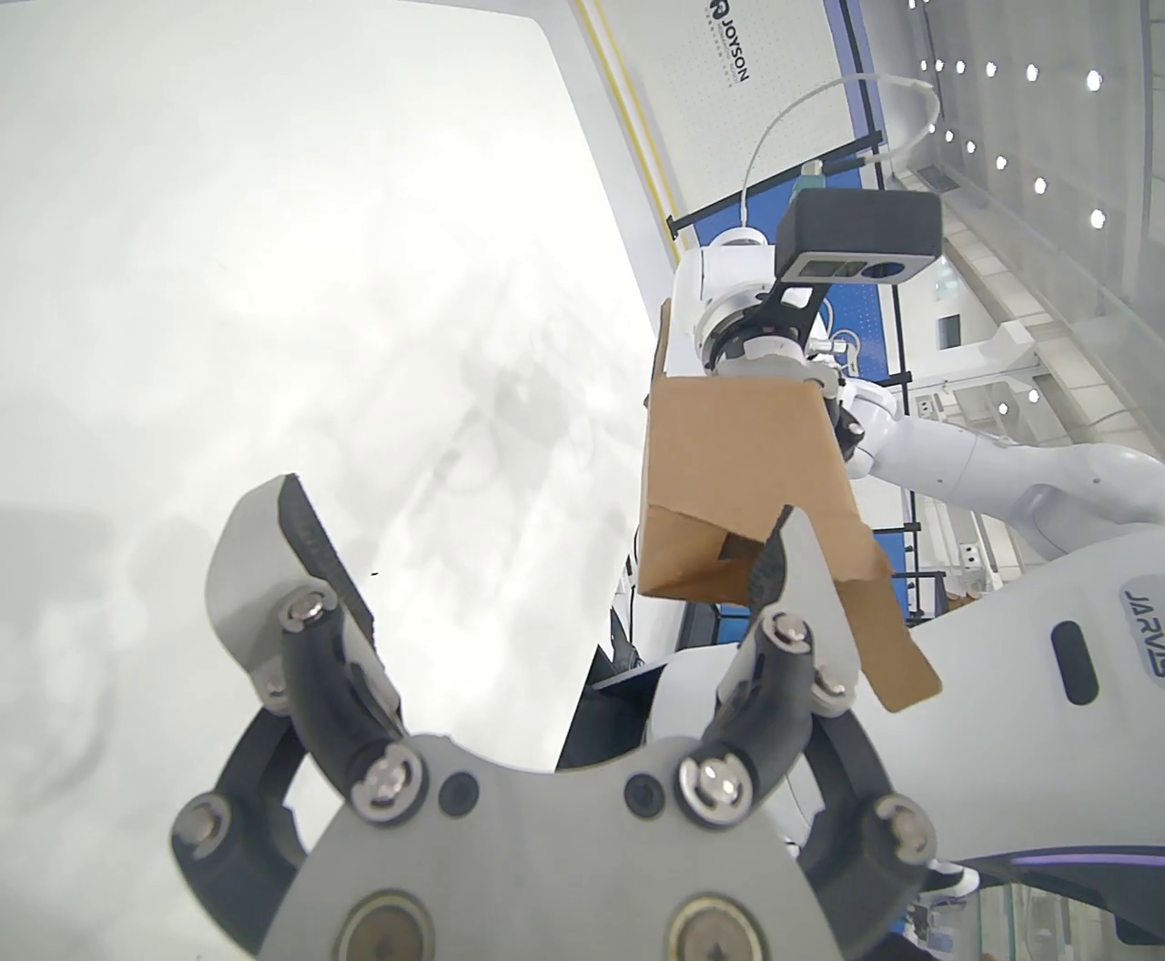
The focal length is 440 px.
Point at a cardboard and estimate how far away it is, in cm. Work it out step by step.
Position in the image: (734, 449)
Endpoints: (639, 565), (847, 479)
Size in the image = sqrt((847 - 639)^2 + (565 - 479)^2) = 225 px
Actual size ≈ 9.6 cm
Depth = focal length * actual size / size in the image = 440 * 9.6 / 225 = 18.8 cm
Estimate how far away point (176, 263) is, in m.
0.198
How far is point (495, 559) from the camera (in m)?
0.366
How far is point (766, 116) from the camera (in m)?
2.237
